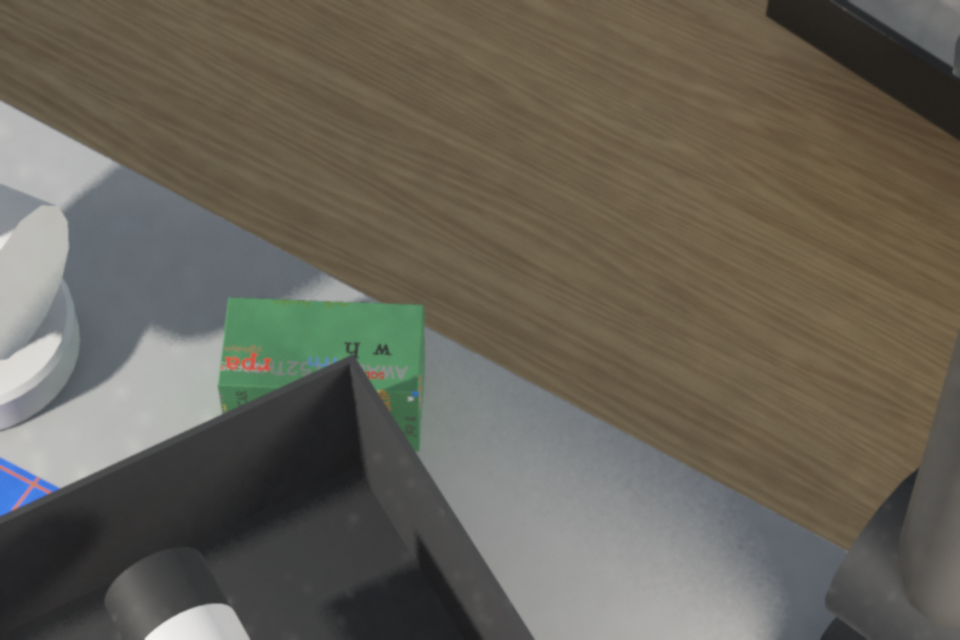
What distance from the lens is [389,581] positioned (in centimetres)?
137.7

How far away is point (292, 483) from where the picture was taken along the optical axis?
139.7 centimetres

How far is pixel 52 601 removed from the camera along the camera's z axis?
1356mm

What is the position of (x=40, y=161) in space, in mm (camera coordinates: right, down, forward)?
(-300, -108, 1558)

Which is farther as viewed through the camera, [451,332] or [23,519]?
[451,332]

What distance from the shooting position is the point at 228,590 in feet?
4.503

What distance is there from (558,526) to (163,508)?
242 mm

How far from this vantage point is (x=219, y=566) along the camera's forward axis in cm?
138.1

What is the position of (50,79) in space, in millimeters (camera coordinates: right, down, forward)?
(-461, -258, 2454)

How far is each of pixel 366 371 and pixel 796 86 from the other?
3.891 ft

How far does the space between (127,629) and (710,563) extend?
36.4 cm

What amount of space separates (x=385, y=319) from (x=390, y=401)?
54mm

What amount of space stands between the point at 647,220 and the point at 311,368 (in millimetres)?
1020

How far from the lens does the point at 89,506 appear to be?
1297 millimetres

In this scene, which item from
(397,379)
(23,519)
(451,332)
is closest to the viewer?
(23,519)

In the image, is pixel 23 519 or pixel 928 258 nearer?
pixel 23 519

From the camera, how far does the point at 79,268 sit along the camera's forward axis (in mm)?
1508

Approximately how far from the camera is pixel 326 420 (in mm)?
1361

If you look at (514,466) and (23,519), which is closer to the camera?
(23,519)

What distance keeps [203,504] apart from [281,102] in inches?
44.58

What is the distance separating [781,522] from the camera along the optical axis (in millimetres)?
1406

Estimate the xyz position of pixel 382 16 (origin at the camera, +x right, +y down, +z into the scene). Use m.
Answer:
(-0.107, -0.333, 2.509)

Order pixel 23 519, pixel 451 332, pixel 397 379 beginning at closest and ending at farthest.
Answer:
1. pixel 23 519
2. pixel 397 379
3. pixel 451 332
